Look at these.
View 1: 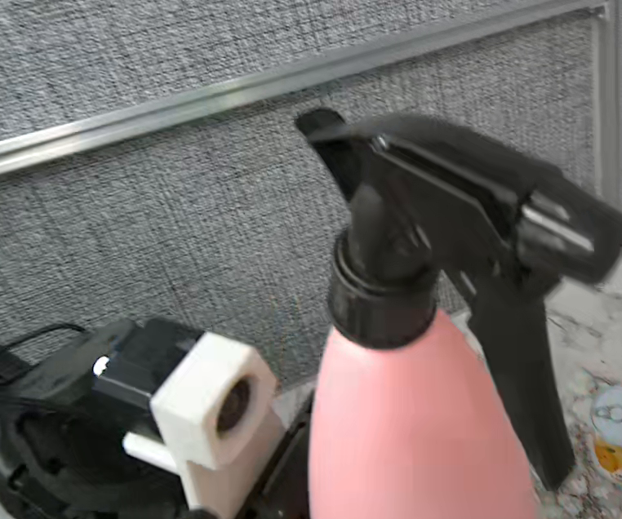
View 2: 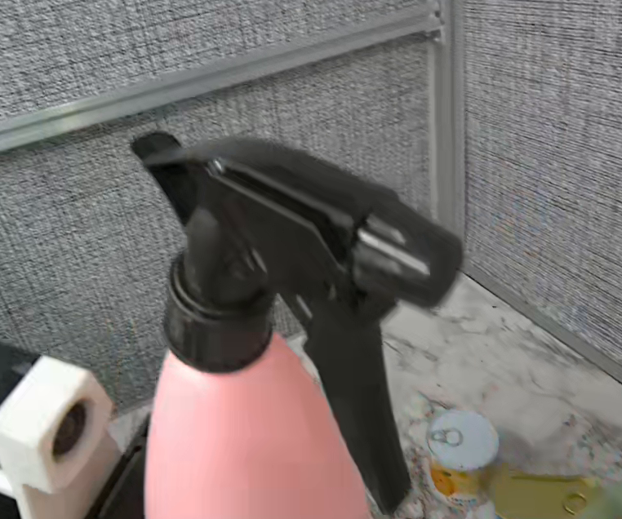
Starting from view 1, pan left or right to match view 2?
Right.

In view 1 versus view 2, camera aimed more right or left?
Left.

